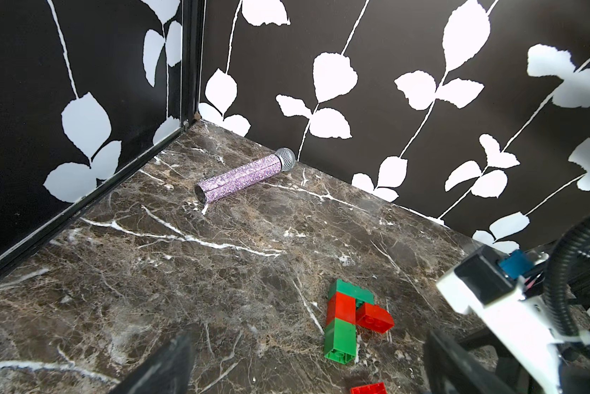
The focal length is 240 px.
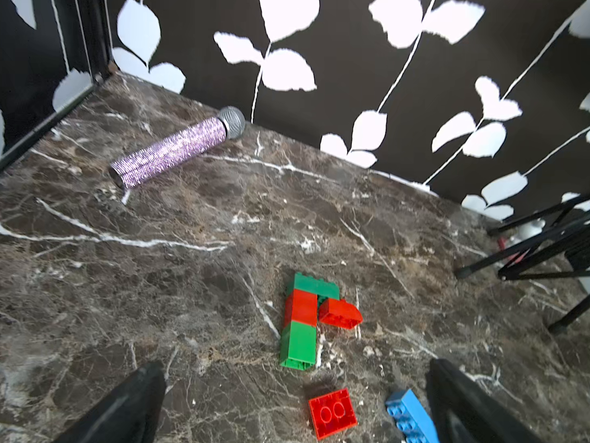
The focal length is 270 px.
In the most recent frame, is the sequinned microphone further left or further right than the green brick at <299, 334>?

left

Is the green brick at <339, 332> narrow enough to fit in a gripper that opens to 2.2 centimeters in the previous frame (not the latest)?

no

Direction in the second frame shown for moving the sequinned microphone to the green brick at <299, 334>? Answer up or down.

down

